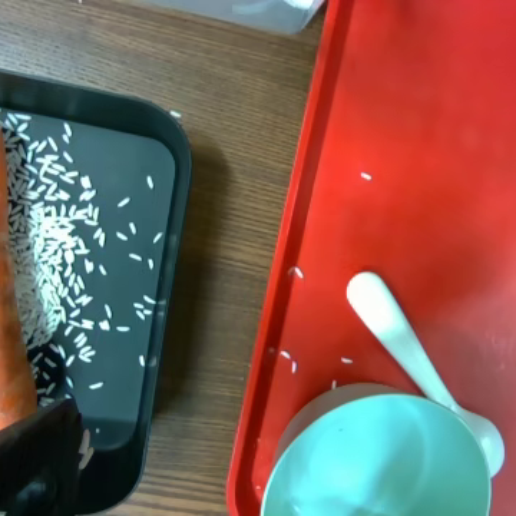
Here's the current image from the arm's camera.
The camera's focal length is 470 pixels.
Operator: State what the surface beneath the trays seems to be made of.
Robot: wood, or a wood-look material
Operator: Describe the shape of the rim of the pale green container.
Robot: round
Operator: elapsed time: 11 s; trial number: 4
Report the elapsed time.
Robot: 11 s
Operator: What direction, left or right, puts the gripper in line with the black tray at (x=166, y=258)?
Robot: left
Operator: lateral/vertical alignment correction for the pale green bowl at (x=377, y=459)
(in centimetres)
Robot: right: 3.9 centimetres, down: 15.5 centimetres
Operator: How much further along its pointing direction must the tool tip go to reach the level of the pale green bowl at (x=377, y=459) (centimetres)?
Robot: 12.4 centimetres
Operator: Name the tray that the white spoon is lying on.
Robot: the red tray
